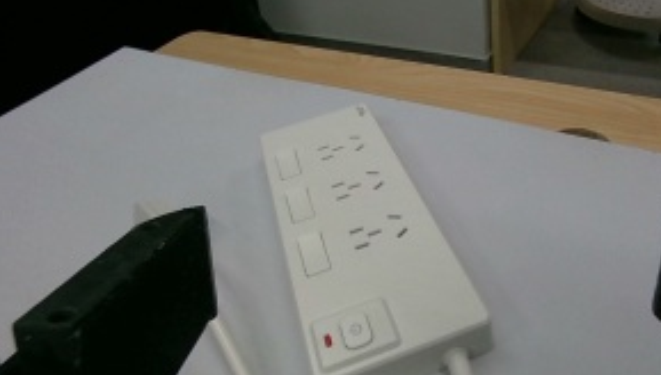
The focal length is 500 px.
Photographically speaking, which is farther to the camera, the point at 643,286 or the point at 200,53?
the point at 200,53

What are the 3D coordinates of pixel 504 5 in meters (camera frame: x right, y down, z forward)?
(0.521, -0.546, 1.439)

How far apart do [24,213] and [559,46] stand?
1674mm

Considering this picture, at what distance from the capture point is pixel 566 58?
157.3 centimetres

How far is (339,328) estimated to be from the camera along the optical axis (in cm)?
23.6

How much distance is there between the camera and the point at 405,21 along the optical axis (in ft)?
5.337

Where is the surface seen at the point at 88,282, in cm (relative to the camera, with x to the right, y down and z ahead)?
(-3.3, 1.3, 7.2)

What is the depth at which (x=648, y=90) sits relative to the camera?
1.354 meters

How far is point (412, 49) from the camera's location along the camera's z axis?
1.682 meters

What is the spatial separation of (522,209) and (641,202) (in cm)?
7.0

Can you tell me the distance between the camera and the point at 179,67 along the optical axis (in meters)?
0.574

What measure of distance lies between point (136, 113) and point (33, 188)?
0.115 m

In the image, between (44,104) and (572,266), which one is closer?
(572,266)

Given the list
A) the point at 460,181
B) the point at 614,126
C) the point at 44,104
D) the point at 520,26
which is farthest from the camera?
the point at 520,26

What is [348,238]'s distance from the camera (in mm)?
279

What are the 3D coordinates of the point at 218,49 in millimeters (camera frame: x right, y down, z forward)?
(-139, -174, 649)

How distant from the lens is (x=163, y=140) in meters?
0.459

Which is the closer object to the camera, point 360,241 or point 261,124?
point 360,241

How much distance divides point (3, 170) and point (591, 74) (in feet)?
5.014

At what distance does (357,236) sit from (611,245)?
0.142 metres

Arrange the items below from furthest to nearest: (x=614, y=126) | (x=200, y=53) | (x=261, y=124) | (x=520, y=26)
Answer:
(x=520, y=26)
(x=200, y=53)
(x=261, y=124)
(x=614, y=126)

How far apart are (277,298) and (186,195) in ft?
0.448

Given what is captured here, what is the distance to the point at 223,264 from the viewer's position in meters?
0.324
